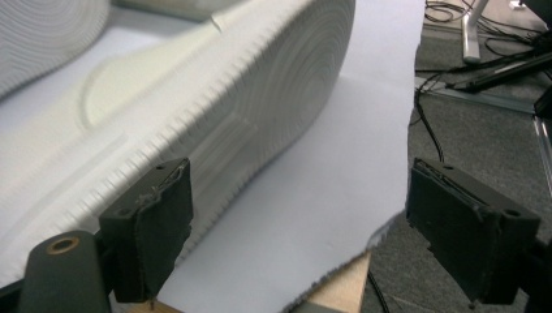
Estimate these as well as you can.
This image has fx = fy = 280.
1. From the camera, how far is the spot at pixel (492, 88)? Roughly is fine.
48 in
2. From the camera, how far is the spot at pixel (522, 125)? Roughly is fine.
43 in
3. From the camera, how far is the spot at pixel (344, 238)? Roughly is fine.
7 in
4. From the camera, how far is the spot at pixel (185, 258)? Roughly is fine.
7 in
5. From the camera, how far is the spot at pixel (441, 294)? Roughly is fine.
30 in
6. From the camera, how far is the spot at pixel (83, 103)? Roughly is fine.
10 in
